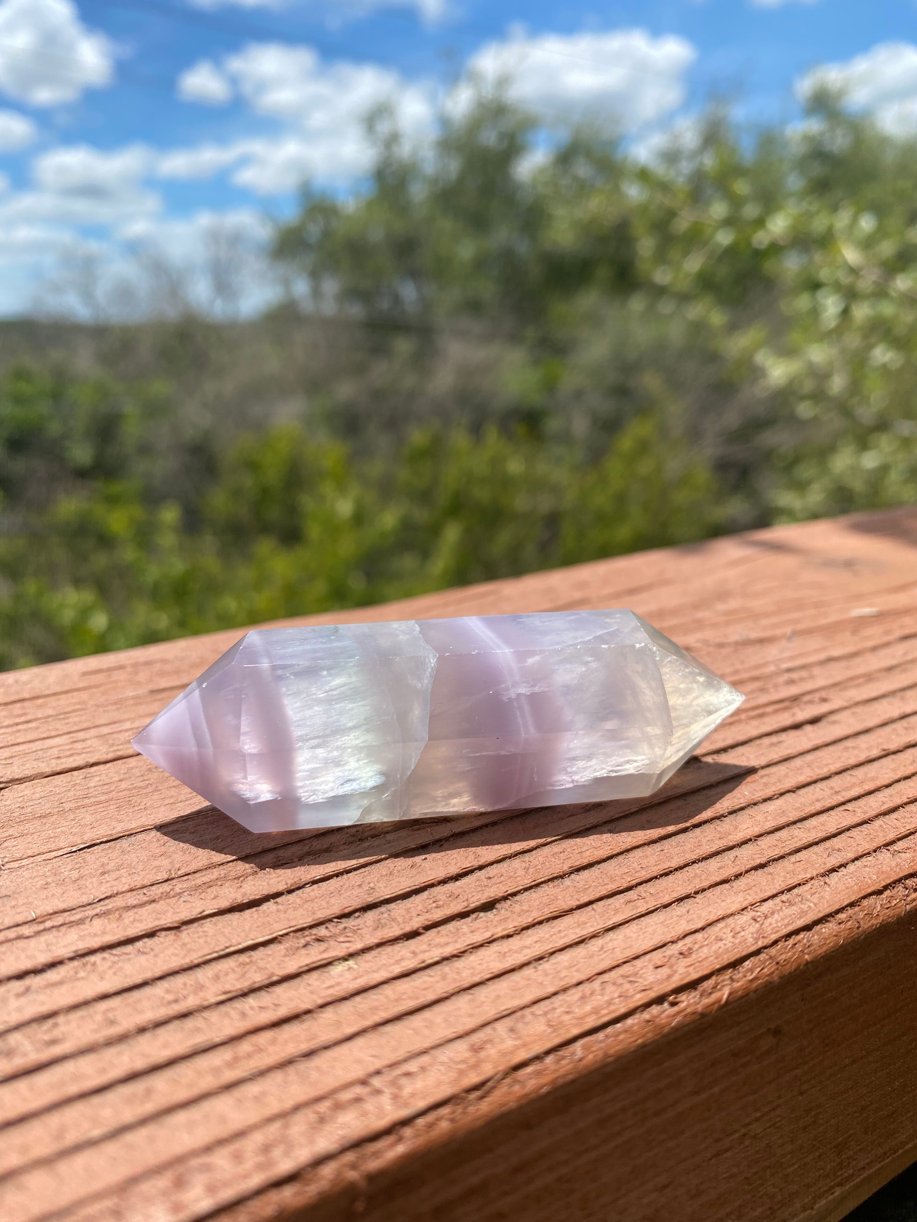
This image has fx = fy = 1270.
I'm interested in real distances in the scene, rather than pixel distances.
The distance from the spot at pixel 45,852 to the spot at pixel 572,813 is 62 mm.
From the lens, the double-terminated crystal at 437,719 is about 153 mm away.
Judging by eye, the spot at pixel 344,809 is 149 mm from the camera.
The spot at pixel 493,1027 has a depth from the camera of 118 mm.
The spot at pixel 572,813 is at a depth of 155 mm.
